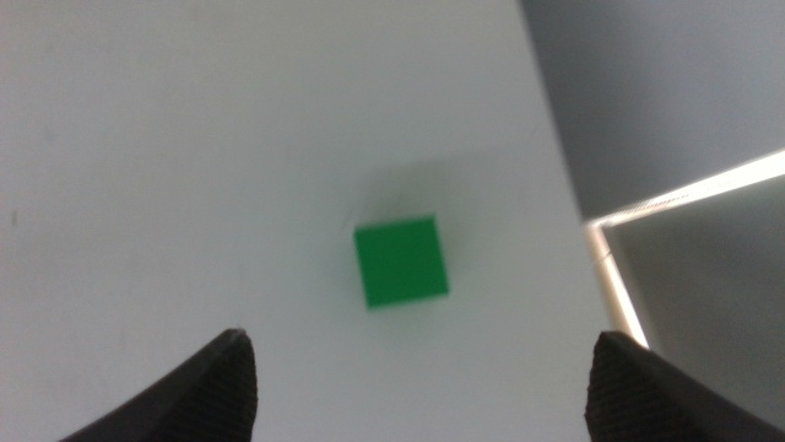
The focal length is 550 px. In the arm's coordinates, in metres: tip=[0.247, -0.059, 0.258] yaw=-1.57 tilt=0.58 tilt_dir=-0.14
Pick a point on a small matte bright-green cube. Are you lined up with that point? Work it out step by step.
Small matte bright-green cube: pixel (399, 251)
Going straight down, the gripper lands at: (368, 358)
Offset right in the picture ≈ 0.015 m
Offset up in the picture ≈ 0.060 m
Picture right, in the arm's axes = (cos(yaw), sin(yaw)) = (cos(-1.57), sin(-1.57)) = (0.001, -1.000)
Picture up, in the arm's axes = (-sin(yaw), cos(yaw)) = (1.000, 0.001)
Move = offset right · picture right + offset up · picture up = 0.015 · (0.001, -1.000) + 0.060 · (1.000, 0.001) = (0.060, -0.015) m
Target = tip + move = (0.247, -0.059) + (0.060, -0.015) = (0.307, -0.074) m
Length of the move = √(0.060² + (-0.015)²) = 0.062 m
Lined up (within 0.02 m)? 0.062 ≥ 0.02, so no
